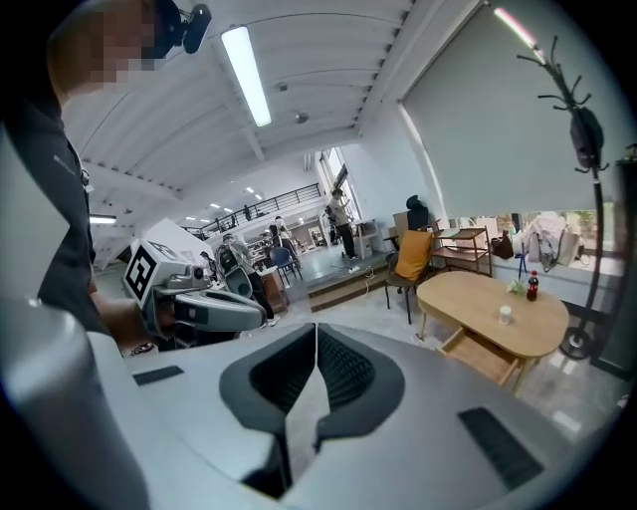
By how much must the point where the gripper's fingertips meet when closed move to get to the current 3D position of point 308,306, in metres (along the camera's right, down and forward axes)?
(-0.185, 0.874, 2.290)

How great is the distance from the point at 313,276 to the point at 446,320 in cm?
255.3

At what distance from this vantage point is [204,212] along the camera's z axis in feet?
11.92

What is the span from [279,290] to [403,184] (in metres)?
2.62

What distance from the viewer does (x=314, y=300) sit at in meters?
2.33

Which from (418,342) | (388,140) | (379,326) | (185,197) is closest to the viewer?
(418,342)

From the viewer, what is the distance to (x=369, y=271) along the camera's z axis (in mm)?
2538

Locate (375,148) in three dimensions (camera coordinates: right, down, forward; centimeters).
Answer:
(101.9, -184.3, 234.3)

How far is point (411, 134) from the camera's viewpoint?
5.146ft

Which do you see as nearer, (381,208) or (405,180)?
(405,180)

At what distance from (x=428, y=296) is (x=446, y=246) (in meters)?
1.24

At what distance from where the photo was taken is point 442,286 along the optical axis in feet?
2.98

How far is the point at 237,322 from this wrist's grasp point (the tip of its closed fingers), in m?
0.11

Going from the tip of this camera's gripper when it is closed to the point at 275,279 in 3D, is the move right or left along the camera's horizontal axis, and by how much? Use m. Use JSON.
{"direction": "left", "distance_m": 0.711}

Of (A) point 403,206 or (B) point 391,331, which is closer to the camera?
(B) point 391,331

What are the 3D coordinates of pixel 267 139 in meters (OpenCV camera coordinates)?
(-0.884, -1.863, 2.132)

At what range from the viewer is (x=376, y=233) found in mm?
3022

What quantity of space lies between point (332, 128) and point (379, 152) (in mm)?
1029

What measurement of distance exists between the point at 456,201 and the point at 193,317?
2.39m

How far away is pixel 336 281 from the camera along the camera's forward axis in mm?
2539

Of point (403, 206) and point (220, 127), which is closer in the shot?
point (220, 127)

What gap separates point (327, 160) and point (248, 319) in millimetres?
5171

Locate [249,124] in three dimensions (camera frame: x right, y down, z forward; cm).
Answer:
(-90.9, -163.3, 150.0)

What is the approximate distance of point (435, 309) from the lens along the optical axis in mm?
764

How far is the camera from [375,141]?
2248 mm

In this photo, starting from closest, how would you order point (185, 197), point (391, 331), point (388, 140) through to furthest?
point (391, 331), point (388, 140), point (185, 197)

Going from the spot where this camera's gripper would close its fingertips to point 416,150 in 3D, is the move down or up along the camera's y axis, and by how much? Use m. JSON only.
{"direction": "up", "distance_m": 1.385}
